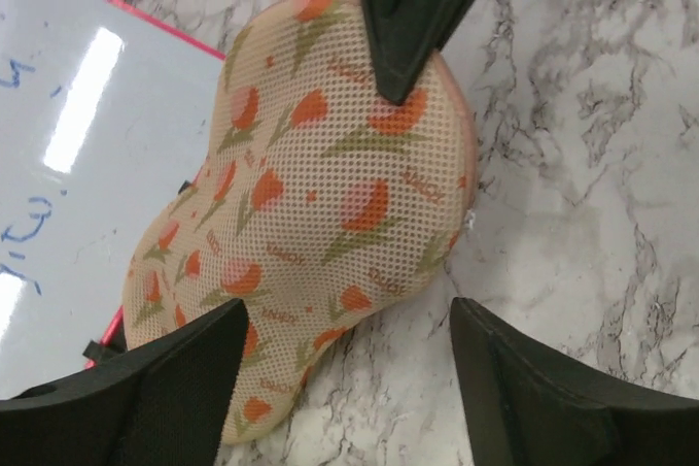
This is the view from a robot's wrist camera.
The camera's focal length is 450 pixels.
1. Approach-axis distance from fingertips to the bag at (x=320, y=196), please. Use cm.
The bag at (x=320, y=196): 7.8 cm.
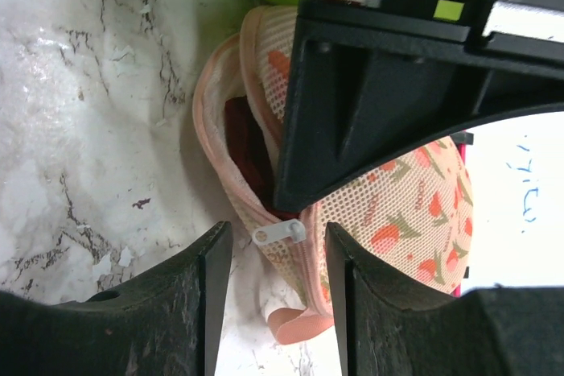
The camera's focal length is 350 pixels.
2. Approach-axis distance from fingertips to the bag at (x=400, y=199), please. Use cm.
The bag at (x=400, y=199): 5.1 cm.
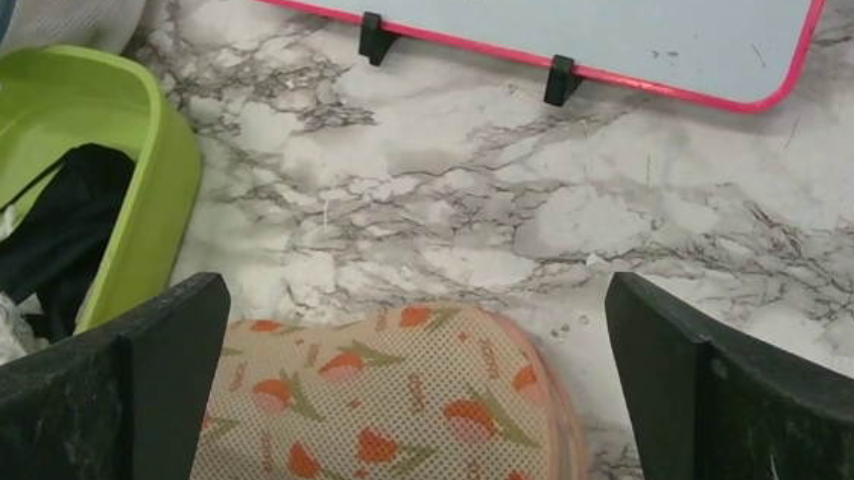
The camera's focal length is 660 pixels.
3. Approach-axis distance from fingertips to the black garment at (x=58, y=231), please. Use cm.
The black garment at (x=58, y=231): 22.3 cm.
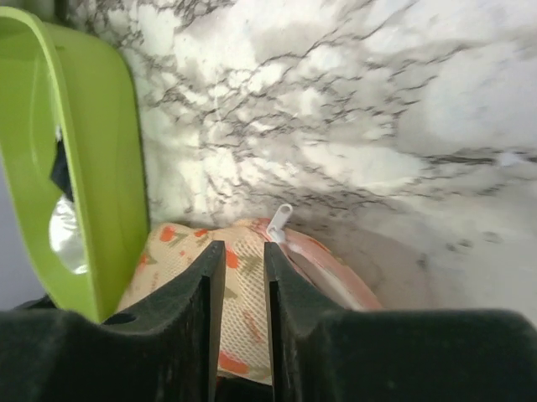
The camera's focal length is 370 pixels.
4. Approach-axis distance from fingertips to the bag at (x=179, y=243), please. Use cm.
The bag at (x=179, y=243): 8.6 cm.
